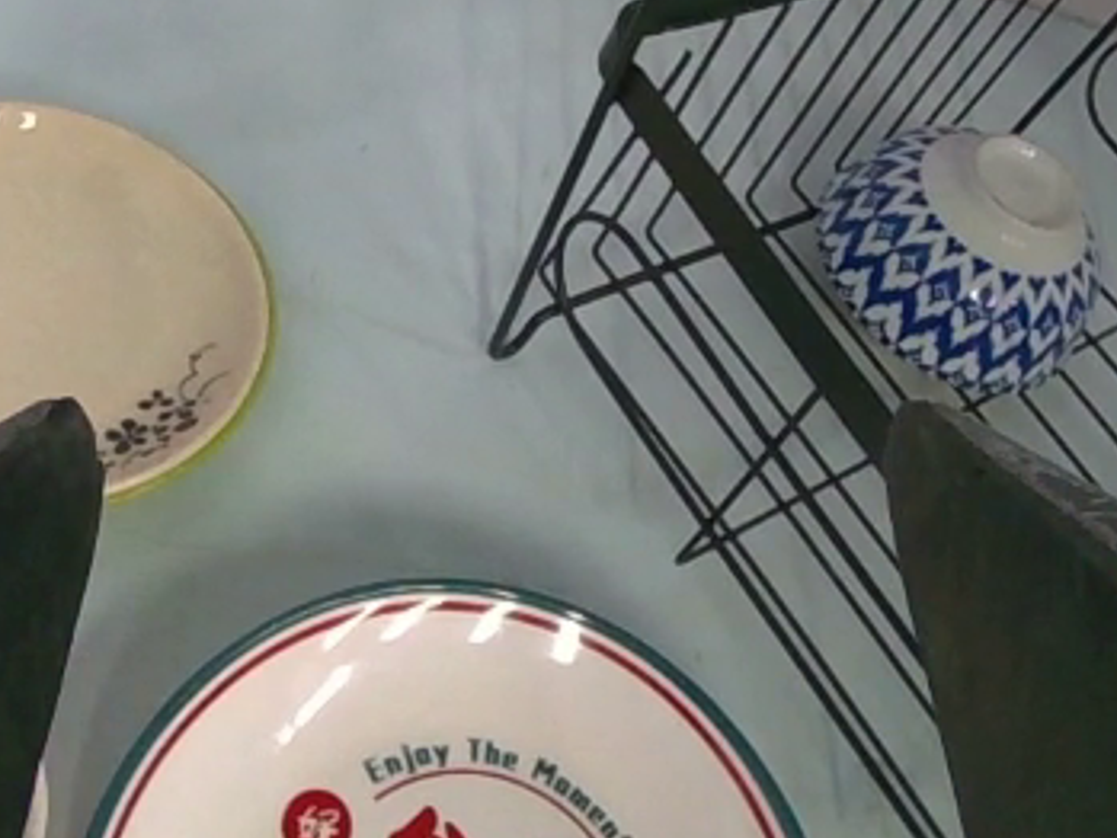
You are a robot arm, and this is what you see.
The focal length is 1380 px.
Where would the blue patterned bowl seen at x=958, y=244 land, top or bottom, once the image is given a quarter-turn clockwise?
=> bottom
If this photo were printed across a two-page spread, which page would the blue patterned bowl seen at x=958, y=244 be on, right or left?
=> right
